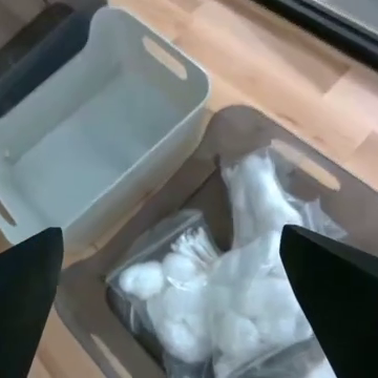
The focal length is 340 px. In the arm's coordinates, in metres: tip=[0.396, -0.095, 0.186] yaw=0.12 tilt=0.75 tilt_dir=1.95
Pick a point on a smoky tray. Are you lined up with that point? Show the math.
Smoky tray: pixel (359, 200)
Spot straight below the gripper: (210, 284)
Error right in the image ≈ 0.100 m
Error up in the image ≈ 0.048 m
Image right, in the arm's axes = (cos(yaw), sin(yaw)) = (cos(0.12), sin(0.12)) = (0.993, 0.120)
Image up, in the arm's axes = (-sin(yaw), cos(yaw)) = (-0.120, 0.993)
Move = error right · image right + error up · image up = 0.100 · (0.993, 0.120) + 0.048 · (-0.120, 0.993) = (0.094, 0.060) m
New position = tip + move = (0.396, -0.095) + (0.094, 0.060) = (0.490, -0.035) m
Length of the move = √(0.094² + 0.060²) = 0.112 m
Lined up (within 0.02 m)? 0.112 ≥ 0.02, so no
